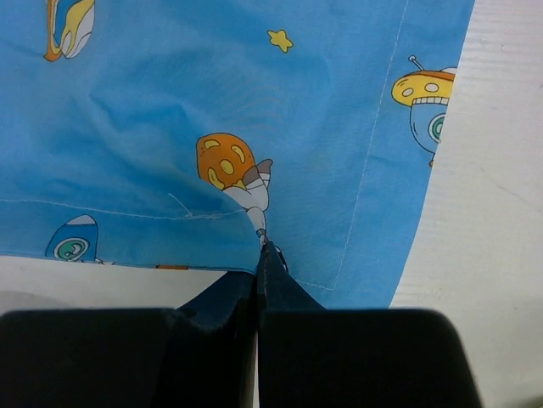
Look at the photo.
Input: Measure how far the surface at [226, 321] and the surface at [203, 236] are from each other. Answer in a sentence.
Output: The surface at [203, 236] lies at a distance from the surface at [226, 321] of about 11.5 centimeters.
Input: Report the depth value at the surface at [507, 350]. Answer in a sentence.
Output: The camera is separated from the surface at [507, 350] by 20.2 centimeters.
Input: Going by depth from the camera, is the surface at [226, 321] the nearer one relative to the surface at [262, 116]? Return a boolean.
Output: True
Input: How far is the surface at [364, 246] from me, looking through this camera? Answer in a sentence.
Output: The depth of the surface at [364, 246] is 18.0 centimeters.
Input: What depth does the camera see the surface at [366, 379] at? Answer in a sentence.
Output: The estimated depth of the surface at [366, 379] from the camera is 2.9 centimeters.
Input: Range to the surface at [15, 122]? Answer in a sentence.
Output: The picture puts the surface at [15, 122] at a depth of 16.6 centimeters.
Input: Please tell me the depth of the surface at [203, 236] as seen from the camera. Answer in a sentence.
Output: The camera sees the surface at [203, 236] at a depth of 17.6 centimeters.
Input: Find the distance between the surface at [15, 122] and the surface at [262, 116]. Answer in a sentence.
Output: The real-world distance between the surface at [15, 122] and the surface at [262, 116] is approximately 12.4 centimeters.
